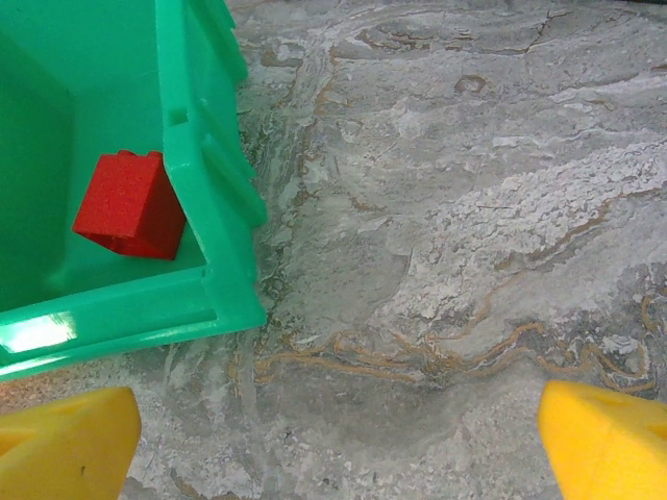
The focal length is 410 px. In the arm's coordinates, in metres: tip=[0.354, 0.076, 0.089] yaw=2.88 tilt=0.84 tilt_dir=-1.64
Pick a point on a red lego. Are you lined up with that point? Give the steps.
Red lego: pixel (131, 204)
Where the gripper would land if lowered vertically: (378, 407)
Error right in the picture ~ -0.094 m
Error up in the picture ~ 0.081 m
Picture right, in the arm's axes = (cos(yaw), sin(yaw)) = (cos(2.88), sin(2.88)) = (-0.966, 0.259)
Picture up, in the arm's axes = (-sin(yaw), cos(yaw)) = (-0.259, -0.966)
Move = error right * picture right + error up * picture up = -0.094 * (-0.966, 0.259) + 0.081 * (-0.259, -0.966) = (0.070, -0.103) m
Goal = tip + move = (0.354, 0.076) + (0.070, -0.103) = (0.424, -0.027) m
Distance to move = sqrt(0.070**2 + (-0.103)**2) = 0.125 m
Lined up (within 0.02 m)? 0.125 >= 0.02, so no
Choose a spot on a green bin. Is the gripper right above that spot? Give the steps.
Green bin: pixel (208, 209)
Where the gripper would land if lowered vertically: (378, 407)
Error right in the picture ~ -0.040 m
Error up in the picture ~ 0.058 m
Picture right, in the arm's axes = (cos(yaw), sin(yaw)) = (cos(2.88), sin(2.88)) = (-0.966, 0.259)
Picture up, in the arm's axes = (-sin(yaw), cos(yaw)) = (-0.259, -0.966)
Move = error right * picture right + error up * picture up = -0.040 * (-0.966, 0.259) + 0.058 * (-0.259, -0.966) = (0.024, -0.066) m
Goal = tip + move = (0.354, 0.076) + (0.024, -0.066) = (0.378, 0.010) m
Distance to move = sqrt(0.024**2 + (-0.066)**2) = 0.070 m
Lined up (within 0.02 m)? 0.070 >= 0.02, so no
